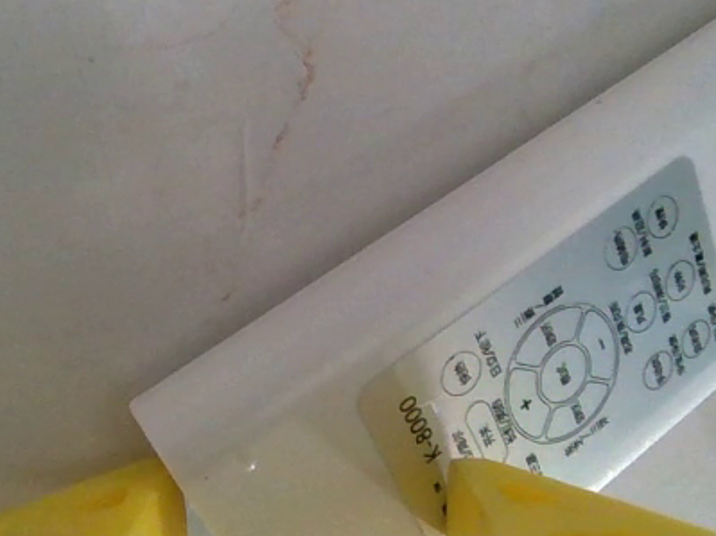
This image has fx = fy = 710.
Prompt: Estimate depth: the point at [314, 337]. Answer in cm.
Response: 8.7 centimetres

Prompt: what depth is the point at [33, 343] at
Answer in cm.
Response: 8.2 centimetres

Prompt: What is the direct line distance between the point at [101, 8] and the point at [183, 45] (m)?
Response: 0.010 metres

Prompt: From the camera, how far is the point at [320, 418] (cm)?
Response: 8.6 centimetres

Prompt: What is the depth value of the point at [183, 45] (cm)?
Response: 8.2 centimetres

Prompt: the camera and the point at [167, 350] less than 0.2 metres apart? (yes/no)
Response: yes

